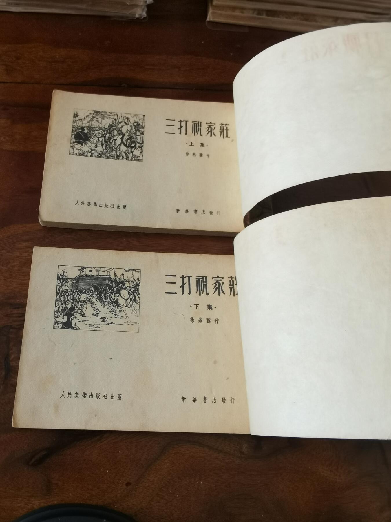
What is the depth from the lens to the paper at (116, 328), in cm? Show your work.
Edges: (22, 339), (241, 339)
Actual span parallel to the image plane ~ 13.0 cm
Span in the image = 241 - 22 = 219 px
Focal length ~ 410 px
Distance = focal length * actual span / span in the image = 410 * 13.0 / 219 = 24.3 cm
